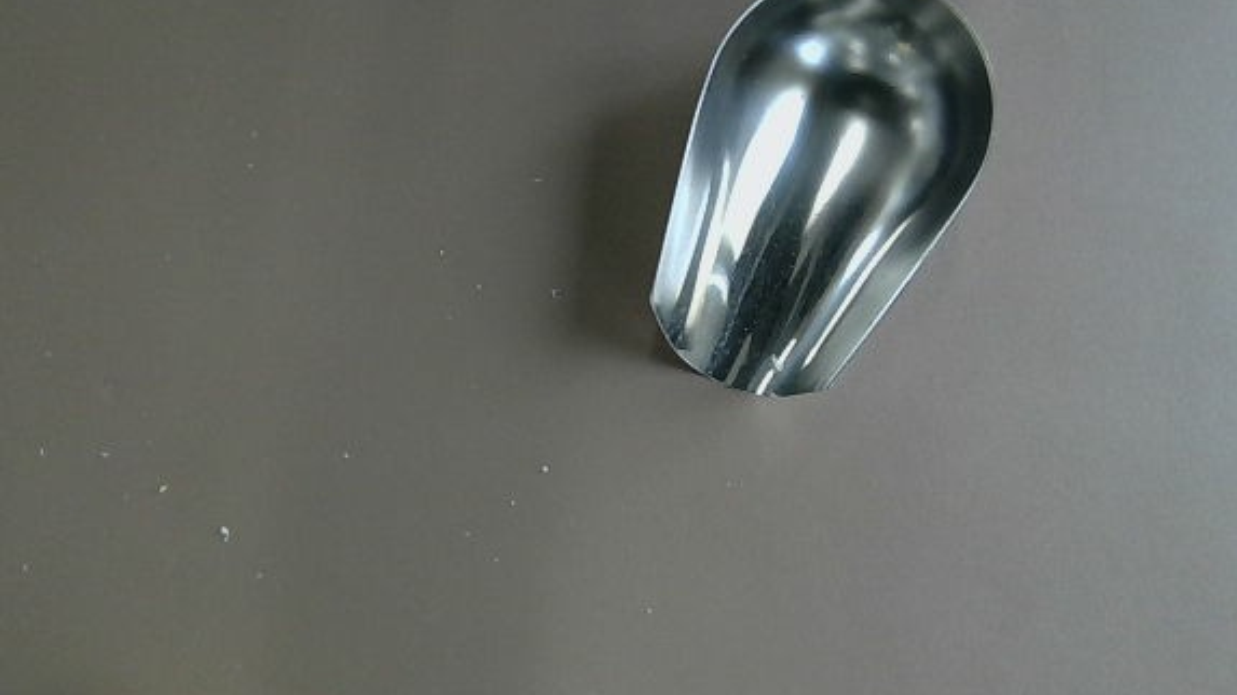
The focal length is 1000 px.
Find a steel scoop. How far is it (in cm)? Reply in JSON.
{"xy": [836, 147], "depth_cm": 35.2}
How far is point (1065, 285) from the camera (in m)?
0.37
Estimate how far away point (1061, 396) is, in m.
0.36
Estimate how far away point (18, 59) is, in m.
0.37
